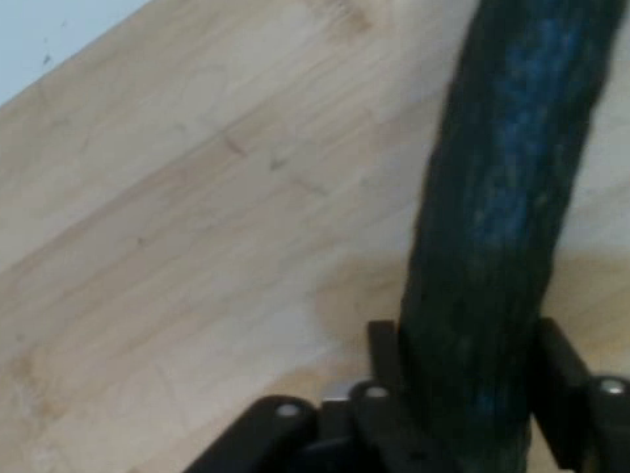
Input: Give a pixel on the long dark green cucumber, and its distance along the optical axis in cm. Don't guess: give "unknown" if it isn't shown.
Output: (515, 189), 16.0 centimeters
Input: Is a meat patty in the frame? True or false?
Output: false
Input: Compute the depth of the surface at (328, 237) in camera coordinates. Report lengths in cm. Digits only.
Output: 22.8
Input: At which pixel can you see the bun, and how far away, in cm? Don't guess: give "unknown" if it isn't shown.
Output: unknown
